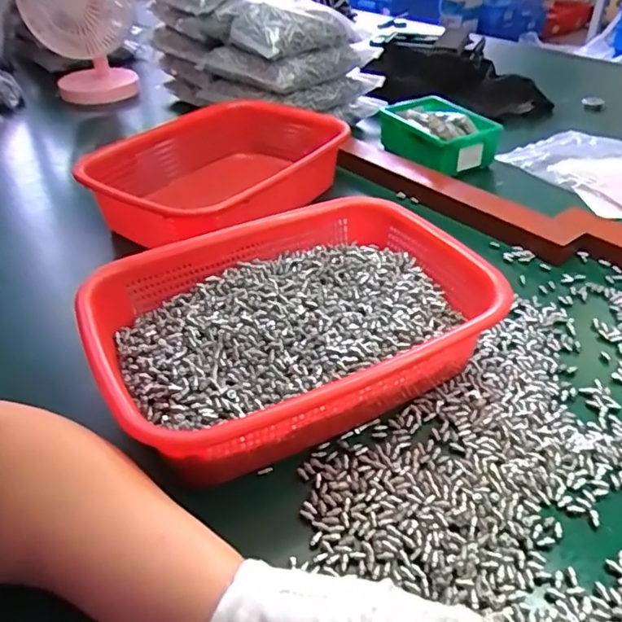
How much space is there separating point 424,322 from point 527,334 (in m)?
0.103

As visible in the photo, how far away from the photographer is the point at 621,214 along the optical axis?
2.045 ft

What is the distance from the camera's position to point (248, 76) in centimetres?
77.8

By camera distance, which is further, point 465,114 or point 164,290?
point 465,114

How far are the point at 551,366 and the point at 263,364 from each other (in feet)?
0.741

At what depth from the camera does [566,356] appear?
44.6 cm

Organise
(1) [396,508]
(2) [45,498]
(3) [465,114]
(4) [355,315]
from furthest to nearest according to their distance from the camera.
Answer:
(3) [465,114], (4) [355,315], (1) [396,508], (2) [45,498]

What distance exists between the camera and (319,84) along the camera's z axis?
77.7 centimetres

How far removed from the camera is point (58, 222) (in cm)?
112.6

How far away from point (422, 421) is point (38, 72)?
1032 millimetres

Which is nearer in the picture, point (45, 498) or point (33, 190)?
point (45, 498)

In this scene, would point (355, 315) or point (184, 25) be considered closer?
point (355, 315)

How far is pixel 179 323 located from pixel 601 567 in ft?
1.027

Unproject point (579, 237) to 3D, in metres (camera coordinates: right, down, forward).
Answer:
(0.266, -0.073, 0.552)

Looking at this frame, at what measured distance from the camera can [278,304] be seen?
0.438 m

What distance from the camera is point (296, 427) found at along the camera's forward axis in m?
0.348

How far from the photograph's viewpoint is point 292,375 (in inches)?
15.37

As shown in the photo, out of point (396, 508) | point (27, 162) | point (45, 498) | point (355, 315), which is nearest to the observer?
point (45, 498)

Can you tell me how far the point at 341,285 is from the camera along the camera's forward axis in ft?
1.536

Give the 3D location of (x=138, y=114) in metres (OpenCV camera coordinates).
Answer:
(-0.295, -0.337, 0.954)

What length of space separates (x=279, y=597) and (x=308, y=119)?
0.623m

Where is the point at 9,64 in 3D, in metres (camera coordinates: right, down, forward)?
(-0.599, -0.489, 1.106)

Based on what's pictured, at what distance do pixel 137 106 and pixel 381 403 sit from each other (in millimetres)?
775
